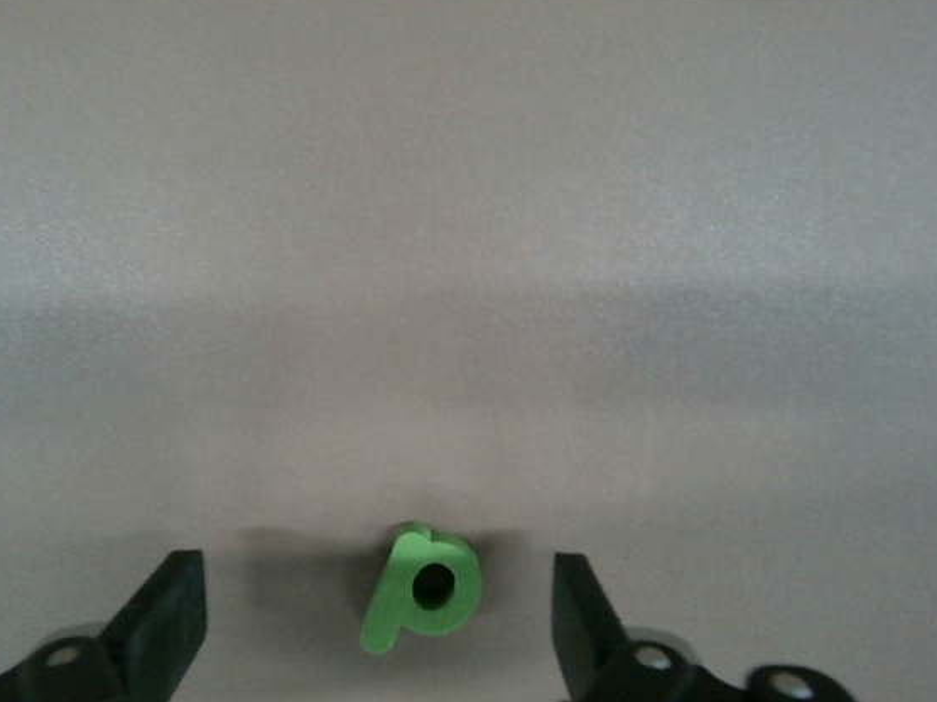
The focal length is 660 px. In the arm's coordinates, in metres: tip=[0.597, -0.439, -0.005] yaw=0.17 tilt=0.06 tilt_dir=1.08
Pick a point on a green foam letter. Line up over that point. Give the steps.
Green foam letter: pixel (426, 594)
Going straight down, the gripper lands at: (377, 595)
Error right in the picture ≈ 0.012 m
Error up in the picture ≈ 0.001 m
Picture right, in the arm's axes = (cos(yaw), sin(yaw)) = (cos(0.17), sin(0.17)) = (0.986, 0.169)
Picture up, in the arm's axes = (-sin(yaw), cos(yaw)) = (-0.169, 0.986)
Move = error right × picture right + error up × picture up = 0.012 × (0.986, 0.169) + 0.001 × (-0.169, 0.986) = (0.012, 0.003) m
Goal = tip + move = (0.597, -0.439) + (0.012, 0.003) = (0.609, -0.436) m
Length of the move = √(0.012² + 0.003²) = 0.012 m
Already lined up (within 0.02 m)? 0.012 < 0.02, so yes
